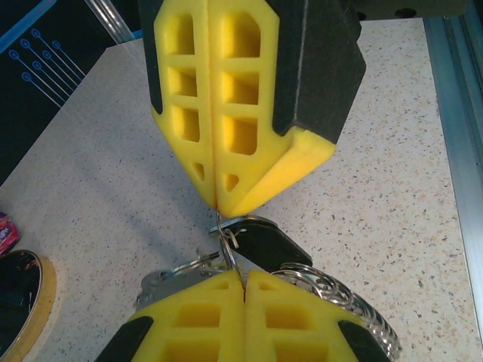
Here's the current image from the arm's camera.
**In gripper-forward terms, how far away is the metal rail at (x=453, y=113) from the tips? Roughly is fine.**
225 mm

